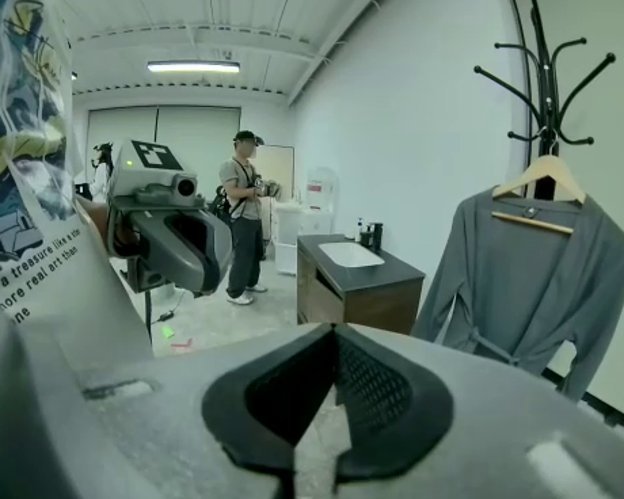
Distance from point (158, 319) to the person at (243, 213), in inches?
47.2 inches.
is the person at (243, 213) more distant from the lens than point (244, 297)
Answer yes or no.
No.
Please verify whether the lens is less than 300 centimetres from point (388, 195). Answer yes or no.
Yes.
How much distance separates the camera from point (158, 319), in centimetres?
158.1 centimetres.
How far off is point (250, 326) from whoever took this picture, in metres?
1.692 metres.
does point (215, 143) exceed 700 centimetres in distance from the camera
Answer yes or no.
No.
